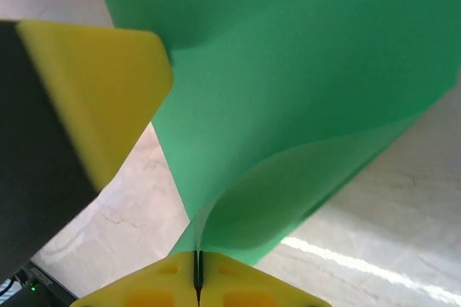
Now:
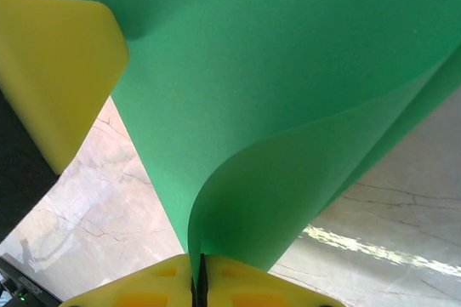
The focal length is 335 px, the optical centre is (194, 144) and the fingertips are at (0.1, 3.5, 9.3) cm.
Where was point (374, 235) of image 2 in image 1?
[378, 215]
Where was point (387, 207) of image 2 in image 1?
[390, 189]
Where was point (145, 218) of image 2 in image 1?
[165, 204]
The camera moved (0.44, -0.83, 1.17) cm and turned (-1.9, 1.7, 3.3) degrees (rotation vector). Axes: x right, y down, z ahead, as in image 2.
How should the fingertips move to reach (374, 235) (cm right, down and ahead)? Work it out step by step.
Same point in image 1: (378, 215)
Lens distortion: small
Without the rotation = (378, 215) rotated by (1.9, -1.7, -3.3) degrees = (368, 192)
Parallax in y = 192 - 235 = -43 px
Pixels from centre = 192 - 144 = 48 px
Depth = (focal length × move down - pixels from centre × move ahead) / parallax = (335 × (-0.83) - 48 × 1.17) / (-43) = (-278.05 - 56.16) / (-43) = -334.21 / (-43) = 7.8 cm
Right of the camera = (x - centre x) × depth / focal length = (374 - 194) × 7.8 / 335 = 4.2 cm
Down from the camera = (y - centre y) × depth / focal length = (235 - 144) × 7.8 / 335 = 2.1 cm
From the fingertips = (right, down, depth) - fingertips = (4.2, 2.1, 7.8) - (0.1, 3.5, 9.3) = (4.1, -1.4, -1.5) cm
Would closing now pinch that exact spot? no
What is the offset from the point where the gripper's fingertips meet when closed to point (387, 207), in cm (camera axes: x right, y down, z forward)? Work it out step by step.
Same point in image 1: (390, 189)
Lens distortion: small
Without the rotation = (390, 189) rotated by (1.9, -1.7, -3.3) degrees = (378, 166)
Parallax in y = 166 - 207 = -41 px
Pixels from centre = 166 - 144 = 22 px
Depth = (focal length × move down - pixels from centre × move ahead) / parallax = (335 × (-0.83) - 22 × 1.17) / (-41) = (-278.05 - 25.74) / (-41) = -303.79 / (-41) = 7.4 cm
Right of the camera = (x - centre x) × depth / focal length = (387 - 194) × 7.4 / 335 = 4.3 cm
Down from the camera = (y - centre y) × depth / focal length = (207 - 144) × 7.4 / 335 = 1.4 cm
From the fingertips = (right, down, depth) - fingertips = (4.3, 1.4, 7.4) - (0.1, 3.5, 9.3) = (4.2, -2.1, -1.9) cm
Would closing now pinch that exact spot? no
